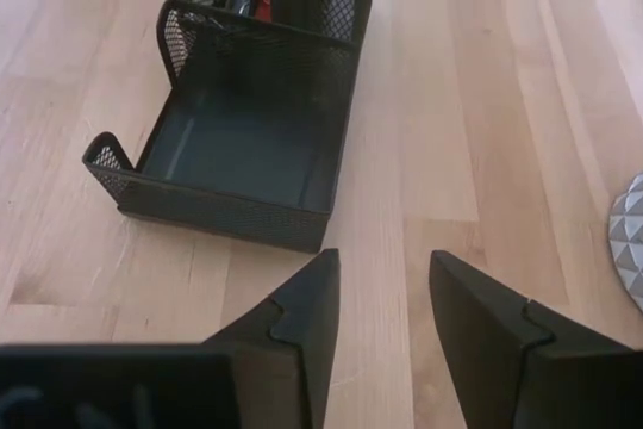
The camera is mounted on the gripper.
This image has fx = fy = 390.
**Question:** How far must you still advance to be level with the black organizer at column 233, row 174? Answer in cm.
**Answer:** approximately 11.1 cm

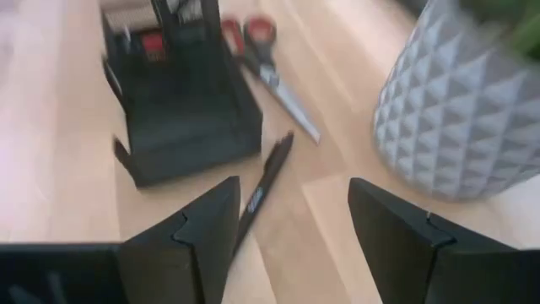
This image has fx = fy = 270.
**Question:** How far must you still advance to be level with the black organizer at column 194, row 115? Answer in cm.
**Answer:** approximately 14.8 cm

